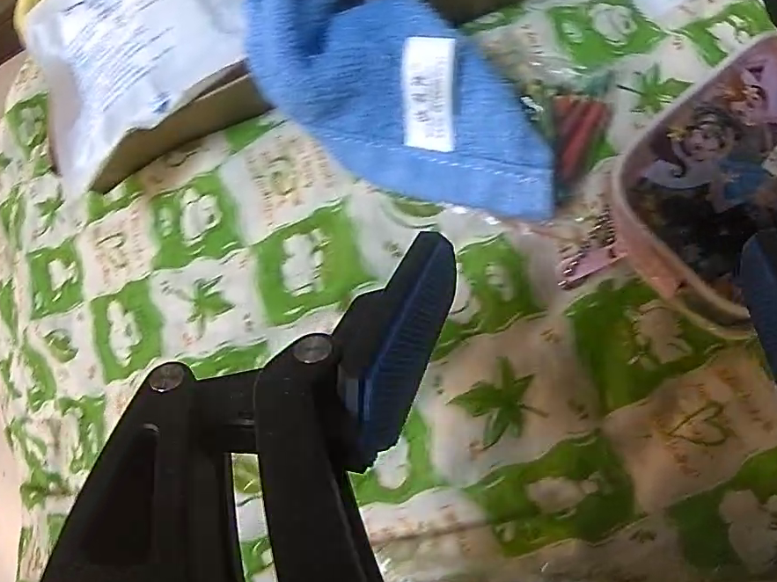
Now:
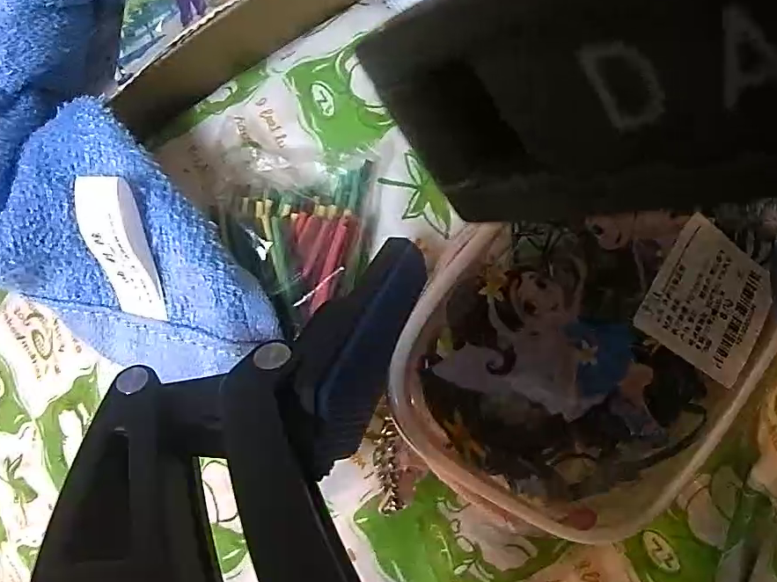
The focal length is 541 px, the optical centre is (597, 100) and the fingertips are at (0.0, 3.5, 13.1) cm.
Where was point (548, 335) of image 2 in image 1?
[708, 163]
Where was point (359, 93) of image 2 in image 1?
[602, 31]
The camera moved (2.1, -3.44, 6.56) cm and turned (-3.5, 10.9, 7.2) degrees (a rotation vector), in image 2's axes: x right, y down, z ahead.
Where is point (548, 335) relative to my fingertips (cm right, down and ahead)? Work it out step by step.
In image 1: (708, 163)
Lens distortion: noticeable, but triangulation still works here
With the camera's turn undone = (708, 163) rotated by (3.5, -10.9, -7.2) degrees = (608, 121)
Shift in y = 121 - 335 = -214 px
Pixels from centre = 121 - 100 = 21 px
Depth = (focal length * move down - pixels from centre * move ahead) / shift = (541 * (-3.44) - 21 * 6.56) / (-214) = (-1861.04 - 137.76) / (-214) = -1998.8 / (-214) = 9.3 cm
Right of the camera: about -0.9 cm
Down from the camera: about 4.4 cm
From the fingertips = (right, down, depth) - fingertips = (-0.9, 4.4, 9.3) - (0.0, 3.5, 13.1) = (-0.9, 0.9, -3.8) cm
If I closed now, would that point be between the fingertips? maybe
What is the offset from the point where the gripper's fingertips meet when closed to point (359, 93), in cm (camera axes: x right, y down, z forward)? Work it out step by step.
In image 1: (602, 31)
Lens distortion: too large to triangulate
Estimated depth: about 12.6 cm
Right of the camera: about -5.9 cm
Down from the camera: about -0.2 cm
From the fingertips = (right, down, depth) - fingertips = (-5.9, -0.2, 12.6) - (0.0, 3.5, 13.1) = (-5.9, -3.7, -0.5) cm
If I closed now, would that point be between the fingertips? no
